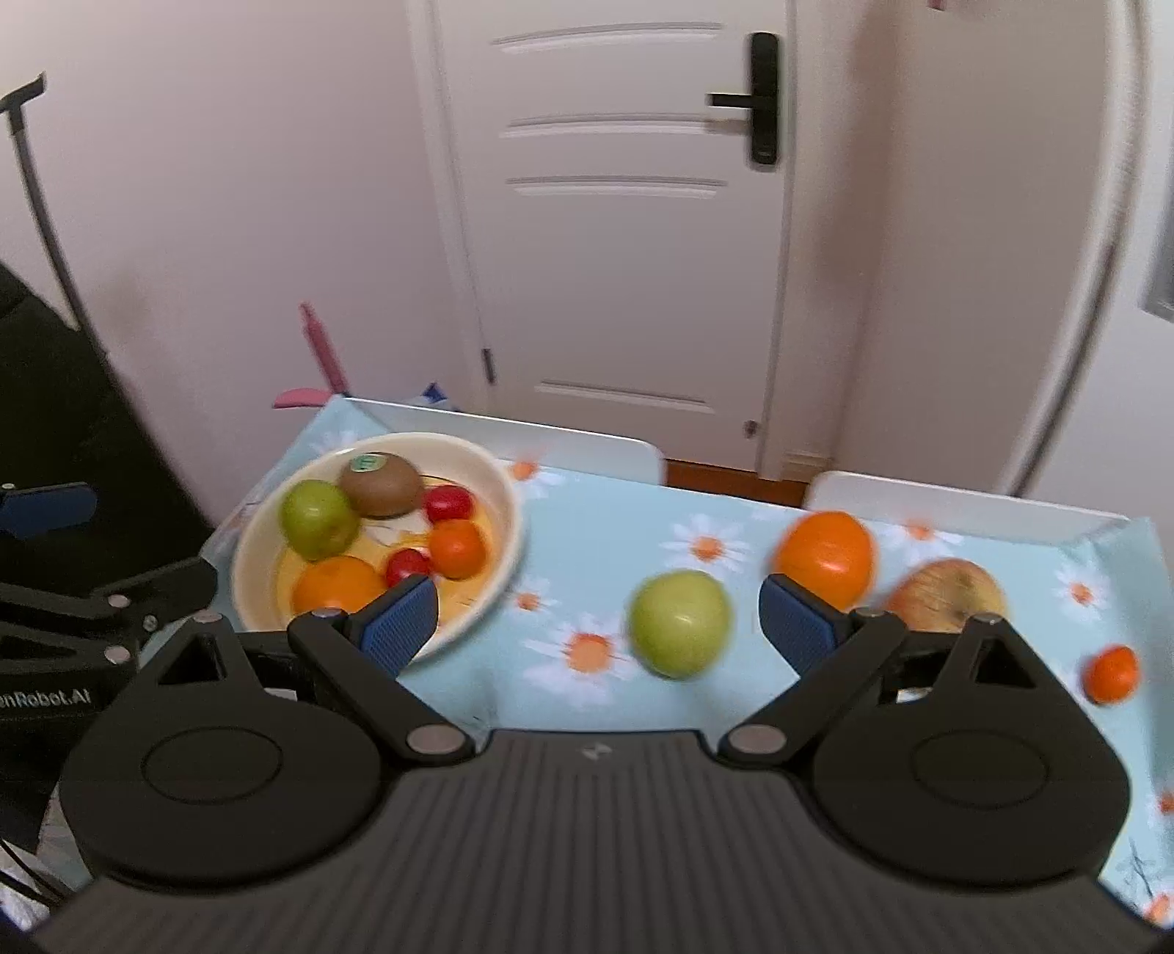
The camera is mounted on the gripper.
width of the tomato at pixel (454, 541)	3 centimeters
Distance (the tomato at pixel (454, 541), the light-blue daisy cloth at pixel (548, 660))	9 centimeters
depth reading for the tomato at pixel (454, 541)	31 centimeters
